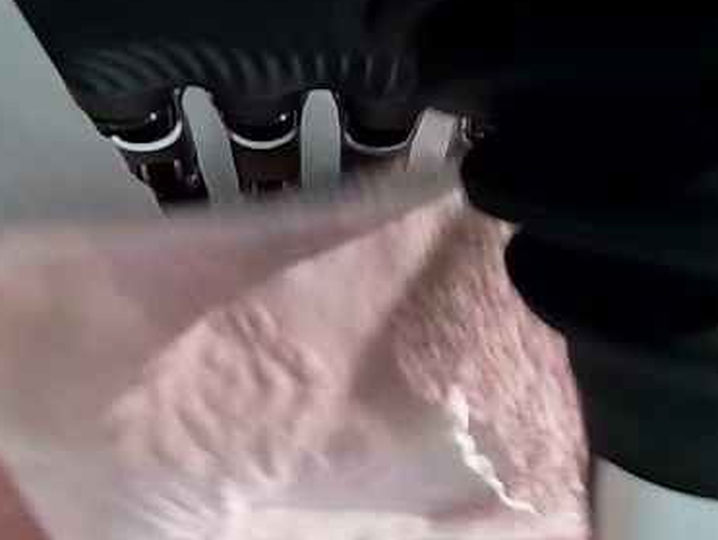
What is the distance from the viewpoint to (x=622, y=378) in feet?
0.212

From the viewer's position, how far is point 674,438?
0.202 ft

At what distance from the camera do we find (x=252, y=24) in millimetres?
78

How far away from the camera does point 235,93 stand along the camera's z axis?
9.8 cm

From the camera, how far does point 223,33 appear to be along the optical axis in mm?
81

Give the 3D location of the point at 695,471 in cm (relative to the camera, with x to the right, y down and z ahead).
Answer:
(3.6, 2.1, 6.3)

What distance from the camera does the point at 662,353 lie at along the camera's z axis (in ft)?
0.192

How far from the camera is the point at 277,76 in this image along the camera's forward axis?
3.51 inches

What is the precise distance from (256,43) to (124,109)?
45mm

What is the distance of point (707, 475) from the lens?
63 mm

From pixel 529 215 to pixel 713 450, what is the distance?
3.1cm

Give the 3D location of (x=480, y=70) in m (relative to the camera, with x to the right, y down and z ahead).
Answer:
(0.013, -0.020, 0.067)

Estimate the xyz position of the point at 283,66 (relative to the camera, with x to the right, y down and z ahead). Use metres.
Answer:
(-0.010, -0.027, 0.086)

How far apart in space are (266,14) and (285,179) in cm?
9.5

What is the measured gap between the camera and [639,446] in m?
0.068

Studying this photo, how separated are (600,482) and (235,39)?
0.078 m

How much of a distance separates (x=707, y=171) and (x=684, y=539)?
0.156ft
